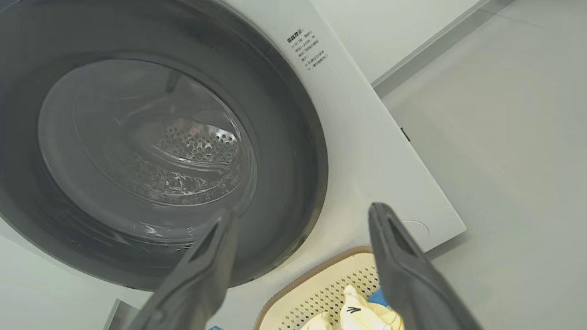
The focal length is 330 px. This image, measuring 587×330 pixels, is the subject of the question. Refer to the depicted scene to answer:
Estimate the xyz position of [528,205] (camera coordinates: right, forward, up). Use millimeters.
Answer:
(393, 533, -68)

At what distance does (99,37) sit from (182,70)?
0.085 meters

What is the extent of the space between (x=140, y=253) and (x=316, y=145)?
339mm

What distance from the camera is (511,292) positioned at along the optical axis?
1.530ft

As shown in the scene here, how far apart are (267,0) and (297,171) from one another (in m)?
0.199

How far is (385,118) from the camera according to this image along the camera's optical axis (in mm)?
429

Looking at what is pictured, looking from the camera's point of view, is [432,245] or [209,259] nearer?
[209,259]

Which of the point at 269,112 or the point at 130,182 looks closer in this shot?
the point at 269,112

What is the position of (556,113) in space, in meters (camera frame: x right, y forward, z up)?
(0.507, 0.615, 0.100)

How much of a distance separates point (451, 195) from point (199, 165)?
489 millimetres

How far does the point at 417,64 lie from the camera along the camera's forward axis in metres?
1.108

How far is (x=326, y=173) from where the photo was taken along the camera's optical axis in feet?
1.382

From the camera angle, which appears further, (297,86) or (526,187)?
(526,187)

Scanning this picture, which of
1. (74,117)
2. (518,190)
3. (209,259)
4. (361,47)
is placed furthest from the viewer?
(361,47)

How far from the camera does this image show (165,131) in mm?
481

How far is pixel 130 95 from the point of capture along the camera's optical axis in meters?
0.434

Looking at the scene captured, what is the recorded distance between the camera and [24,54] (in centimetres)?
35.0

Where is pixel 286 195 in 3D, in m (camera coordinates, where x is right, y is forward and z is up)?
(-0.010, 0.453, -0.041)

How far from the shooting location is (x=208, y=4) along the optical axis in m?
0.316

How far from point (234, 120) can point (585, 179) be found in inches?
21.59

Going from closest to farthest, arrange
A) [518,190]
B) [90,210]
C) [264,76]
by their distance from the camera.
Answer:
1. [264,76]
2. [90,210]
3. [518,190]

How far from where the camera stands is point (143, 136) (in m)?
0.483

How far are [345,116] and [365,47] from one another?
64.2 cm
